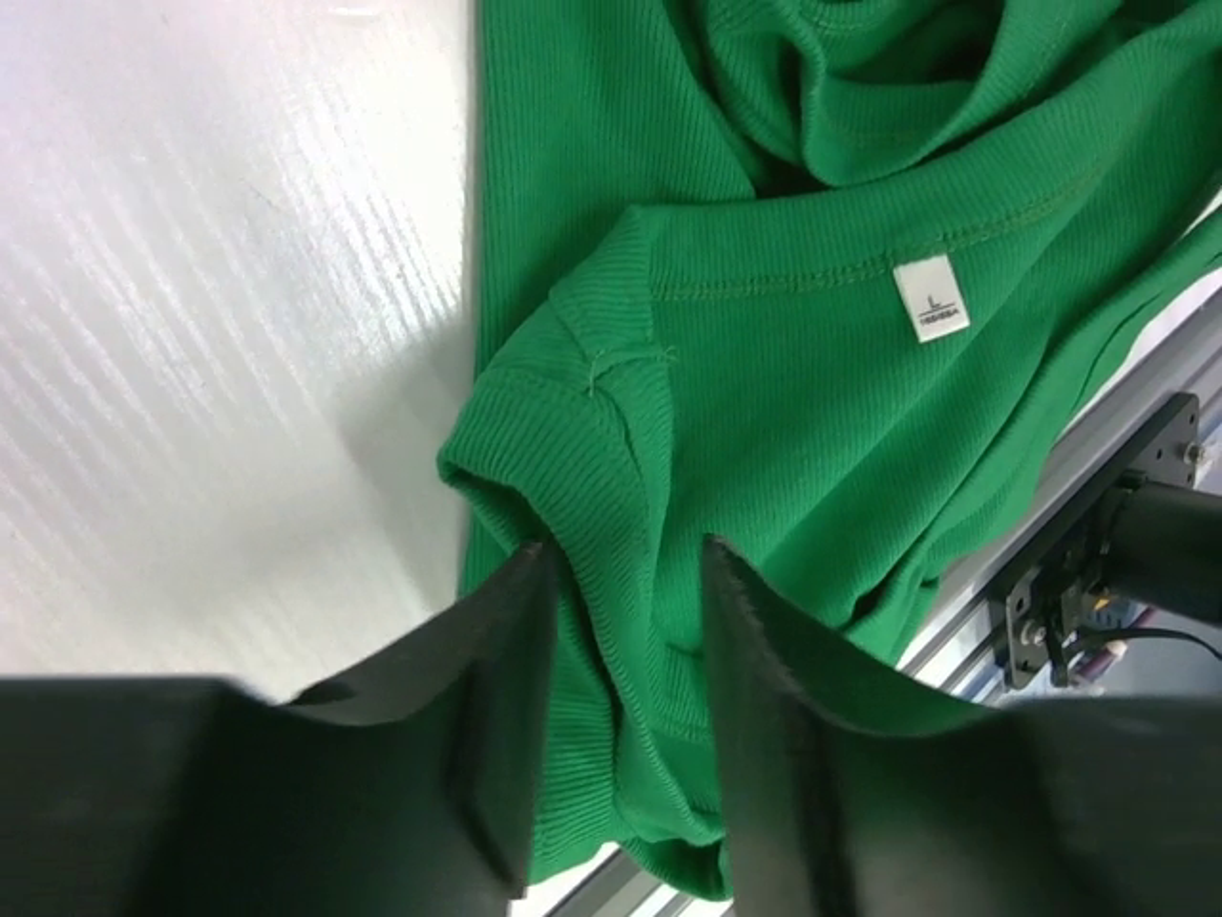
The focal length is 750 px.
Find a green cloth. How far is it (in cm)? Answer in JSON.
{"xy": [715, 172], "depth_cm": 16.3}
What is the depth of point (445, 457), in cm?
14.2
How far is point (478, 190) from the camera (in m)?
0.161
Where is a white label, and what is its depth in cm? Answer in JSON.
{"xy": [927, 281], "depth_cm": 16.6}
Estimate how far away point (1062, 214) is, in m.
0.166
